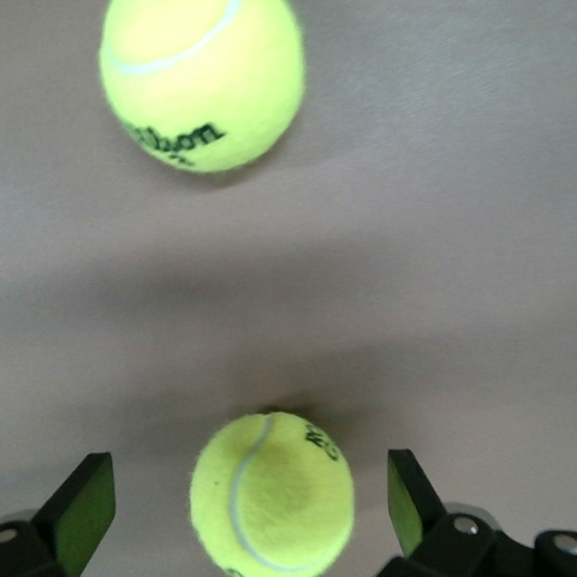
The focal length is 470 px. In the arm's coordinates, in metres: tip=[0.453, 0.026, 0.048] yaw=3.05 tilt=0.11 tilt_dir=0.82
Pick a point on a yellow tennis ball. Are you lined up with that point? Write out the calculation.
Yellow tennis ball: pixel (202, 77)
Spot straight below the gripper: (254, 442)
Offset right in the picture ≈ -0.011 m
Offset up in the picture ≈ 0.124 m
Picture right, in the arm's axes = (cos(yaw), sin(yaw)) = (cos(3.05), sin(3.05)) = (-0.996, 0.091)
Picture up, in the arm's axes = (-sin(yaw), cos(yaw)) = (-0.091, -0.996)
Move = offset right × picture right + offset up × picture up = -0.011 × (-0.996, 0.091) + 0.124 × (-0.091, -0.996) = (0.000, -0.125) m
Goal = tip + move = (0.453, 0.026) + (0.000, -0.125) = (0.453, -0.099) m
Length of the move = √(0.000² + (-0.125)²) = 0.125 m
Lined up (within 0.02 m)? 0.125 ≥ 0.02, so no
